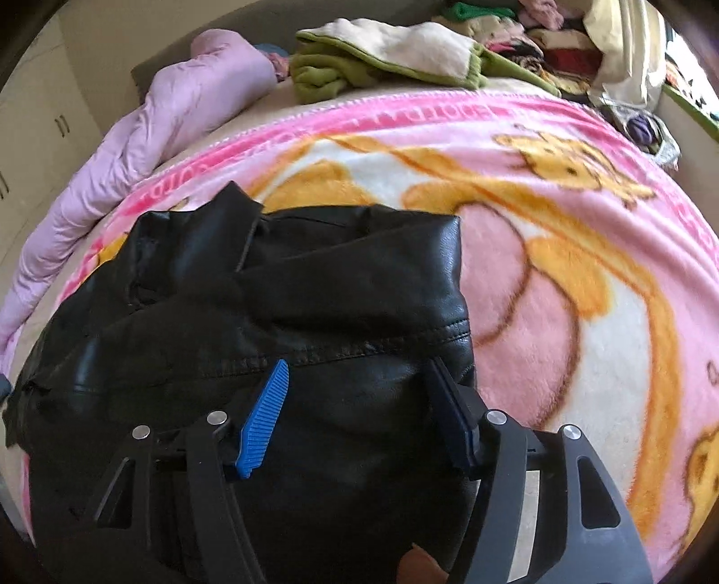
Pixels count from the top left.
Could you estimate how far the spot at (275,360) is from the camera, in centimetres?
11.5

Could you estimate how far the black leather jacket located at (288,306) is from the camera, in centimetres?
12.3

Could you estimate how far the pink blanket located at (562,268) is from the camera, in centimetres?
14.6

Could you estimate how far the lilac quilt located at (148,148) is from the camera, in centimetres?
47.5

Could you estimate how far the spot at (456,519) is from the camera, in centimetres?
7.8

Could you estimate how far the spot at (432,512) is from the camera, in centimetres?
8.2

